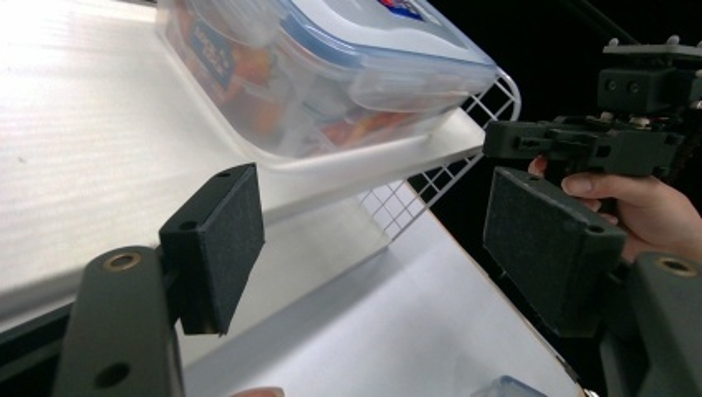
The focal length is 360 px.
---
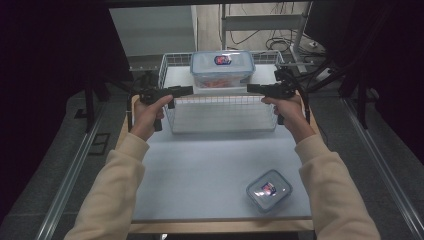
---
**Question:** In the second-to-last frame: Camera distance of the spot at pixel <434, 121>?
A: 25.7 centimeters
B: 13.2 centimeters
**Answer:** A

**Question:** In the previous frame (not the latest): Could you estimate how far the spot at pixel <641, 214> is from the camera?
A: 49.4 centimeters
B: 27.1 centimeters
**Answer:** B

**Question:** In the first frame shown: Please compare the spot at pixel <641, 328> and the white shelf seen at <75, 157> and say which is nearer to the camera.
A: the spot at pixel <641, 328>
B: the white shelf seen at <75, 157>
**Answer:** A

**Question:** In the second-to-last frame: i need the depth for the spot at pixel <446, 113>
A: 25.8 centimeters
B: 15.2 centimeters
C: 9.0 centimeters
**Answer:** A

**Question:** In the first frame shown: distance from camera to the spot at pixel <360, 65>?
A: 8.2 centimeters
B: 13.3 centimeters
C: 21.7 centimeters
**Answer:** B

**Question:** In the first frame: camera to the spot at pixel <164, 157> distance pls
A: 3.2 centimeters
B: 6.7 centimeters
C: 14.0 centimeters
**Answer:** C

